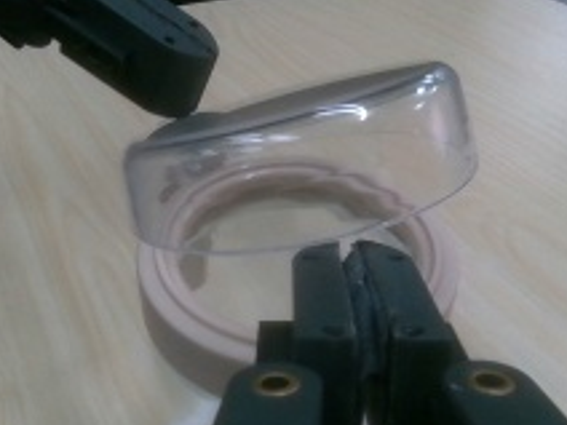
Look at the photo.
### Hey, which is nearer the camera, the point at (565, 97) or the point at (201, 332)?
the point at (201, 332)

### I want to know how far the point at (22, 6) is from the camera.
~6.1 in

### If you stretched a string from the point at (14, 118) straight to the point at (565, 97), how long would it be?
~14.7 in

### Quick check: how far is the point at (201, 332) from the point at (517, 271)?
~8.1 in

